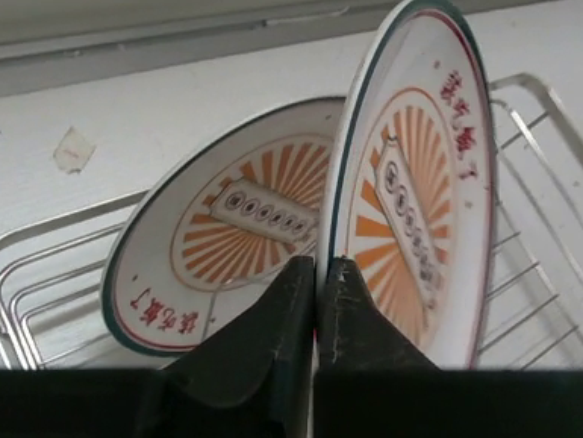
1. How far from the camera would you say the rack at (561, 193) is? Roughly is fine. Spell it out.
fifty-five centimetres
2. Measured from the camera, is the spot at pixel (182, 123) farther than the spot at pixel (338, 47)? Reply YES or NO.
NO
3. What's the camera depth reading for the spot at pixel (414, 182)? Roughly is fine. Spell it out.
twenty-three centimetres
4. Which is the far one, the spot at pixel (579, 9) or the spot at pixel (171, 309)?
the spot at pixel (579, 9)
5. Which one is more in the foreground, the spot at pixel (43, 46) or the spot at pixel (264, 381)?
the spot at pixel (264, 381)
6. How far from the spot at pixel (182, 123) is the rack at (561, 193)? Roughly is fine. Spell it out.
thirty-six centimetres
